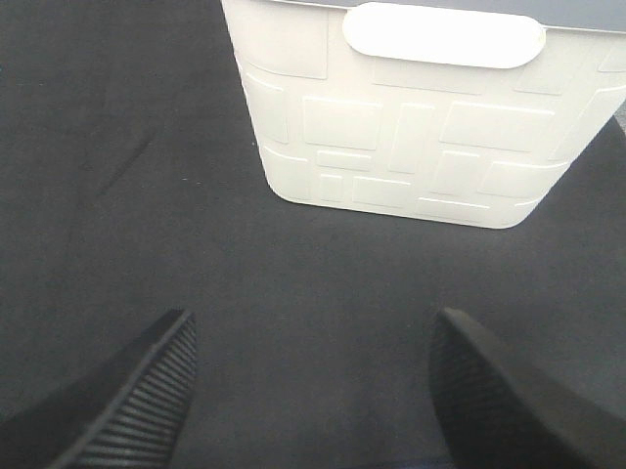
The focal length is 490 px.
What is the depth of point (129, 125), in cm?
44.3
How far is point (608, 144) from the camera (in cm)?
42.3
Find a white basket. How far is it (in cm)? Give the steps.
Location: (421, 147)
Endpoints: (249, 114), (613, 114)
Apparent span = 613 - 249 = 364 px
Physical span ≈ 20.8 cm
Depth = focal length × physical span / apparent span = 490 × 20.8 / 364 = 28.0 cm
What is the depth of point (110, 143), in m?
0.432
